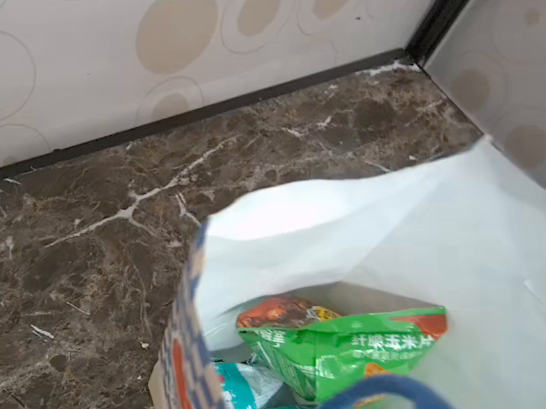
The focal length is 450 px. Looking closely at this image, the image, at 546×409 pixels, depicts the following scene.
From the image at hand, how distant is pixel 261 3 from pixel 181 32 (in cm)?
10.7

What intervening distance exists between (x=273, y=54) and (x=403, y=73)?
204 millimetres

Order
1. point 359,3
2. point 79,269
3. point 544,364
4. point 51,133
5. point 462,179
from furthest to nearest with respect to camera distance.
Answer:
point 359,3, point 51,133, point 79,269, point 544,364, point 462,179

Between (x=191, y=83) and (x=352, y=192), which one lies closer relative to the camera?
(x=352, y=192)

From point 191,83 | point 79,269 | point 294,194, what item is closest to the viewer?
point 294,194

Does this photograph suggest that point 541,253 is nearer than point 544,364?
Yes

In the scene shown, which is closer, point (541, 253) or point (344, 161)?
point (541, 253)

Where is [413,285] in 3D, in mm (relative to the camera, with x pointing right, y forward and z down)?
(86, 330, 52)

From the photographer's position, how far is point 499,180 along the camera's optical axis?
25.5 centimetres

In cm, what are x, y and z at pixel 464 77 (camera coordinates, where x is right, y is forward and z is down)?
(26.7, 81.9, -17.1)

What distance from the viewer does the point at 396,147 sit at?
0.671m

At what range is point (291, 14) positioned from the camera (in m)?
0.632

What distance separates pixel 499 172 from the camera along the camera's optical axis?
0.252 m

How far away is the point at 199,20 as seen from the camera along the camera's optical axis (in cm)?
54.6

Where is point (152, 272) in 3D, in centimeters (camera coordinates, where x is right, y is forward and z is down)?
(-12.9, 46.0, 6.8)

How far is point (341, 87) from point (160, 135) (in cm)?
27.7

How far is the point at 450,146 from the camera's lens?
2.289 feet

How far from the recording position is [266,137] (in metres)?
0.618

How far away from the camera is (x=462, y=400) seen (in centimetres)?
33.2

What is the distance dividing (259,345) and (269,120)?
0.359 meters

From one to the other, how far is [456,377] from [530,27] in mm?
550

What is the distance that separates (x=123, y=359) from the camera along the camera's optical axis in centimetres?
39.9

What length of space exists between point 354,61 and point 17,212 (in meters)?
0.561
